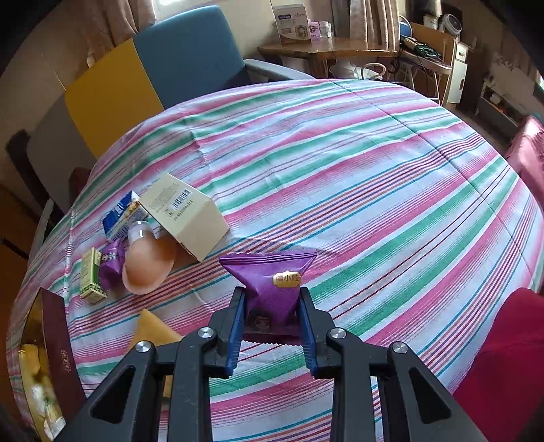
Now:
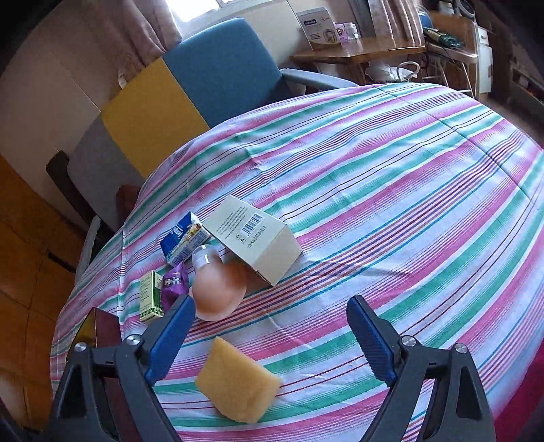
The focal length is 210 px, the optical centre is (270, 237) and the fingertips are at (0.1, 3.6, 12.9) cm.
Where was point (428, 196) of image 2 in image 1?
[364, 181]
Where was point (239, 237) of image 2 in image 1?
[167, 210]
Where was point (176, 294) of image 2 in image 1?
[112, 269]
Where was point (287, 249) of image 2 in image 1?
[213, 224]
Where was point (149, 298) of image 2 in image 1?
[88, 274]
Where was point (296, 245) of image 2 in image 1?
[223, 221]
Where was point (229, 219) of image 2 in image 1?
[161, 195]
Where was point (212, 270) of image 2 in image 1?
[143, 244]
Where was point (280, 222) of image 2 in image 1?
[206, 197]
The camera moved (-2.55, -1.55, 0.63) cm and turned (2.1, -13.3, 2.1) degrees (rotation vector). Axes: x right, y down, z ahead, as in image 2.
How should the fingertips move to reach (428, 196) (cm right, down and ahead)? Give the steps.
Match in image 1: (364, 181)
Lens distortion: too large to triangulate
Estimated depth ~ 18.6 cm
Right of the camera ~ 18.1 cm
Down from the camera ~ -4.8 cm
From the fingertips = (right, down, depth) - fingertips = (18.1, -4.8, 18.6) - (0.1, 3.6, 12.9) = (18.0, -8.4, 5.7) cm
If I closed now, would that point be between the fingertips? no
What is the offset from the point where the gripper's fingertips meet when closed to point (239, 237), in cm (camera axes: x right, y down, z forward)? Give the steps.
Match in image 1: (167, 210)
Lens distortion: too large to triangulate
Estimated depth ~ 20.0 cm
Right of the camera = (x - centre x) * depth / focal length = (239 - 270) * 20.0 / 210 = -3.0 cm
Down from the camera = (y - centre y) * depth / focal length = (237 - 237) * 20.0 / 210 = 0.0 cm
From the fingertips = (right, down, depth) - fingertips = (-3.0, 0.0, 20.0) - (0.1, 3.6, 12.9) = (-3.1, -3.6, 7.1) cm
If I closed now, would that point be between the fingertips? no
